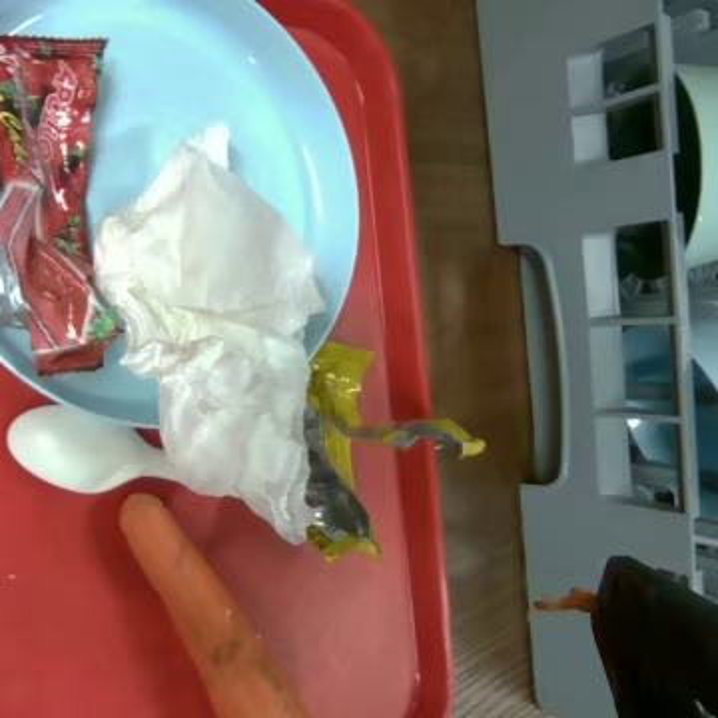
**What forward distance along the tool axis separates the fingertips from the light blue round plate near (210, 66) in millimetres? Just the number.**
234

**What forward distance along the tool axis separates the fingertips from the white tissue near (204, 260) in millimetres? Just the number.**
148

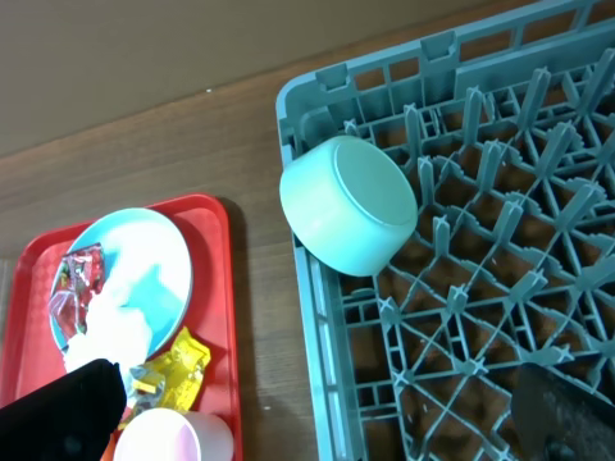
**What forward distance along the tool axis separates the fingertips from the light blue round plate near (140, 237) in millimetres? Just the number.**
367

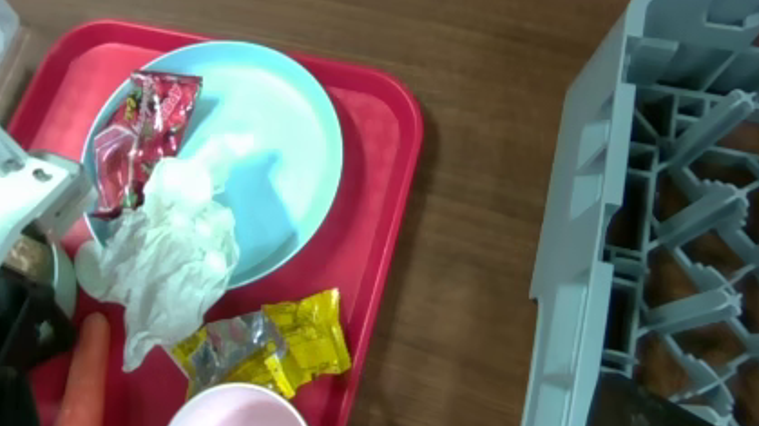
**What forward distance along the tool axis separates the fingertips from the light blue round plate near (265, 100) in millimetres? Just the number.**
341

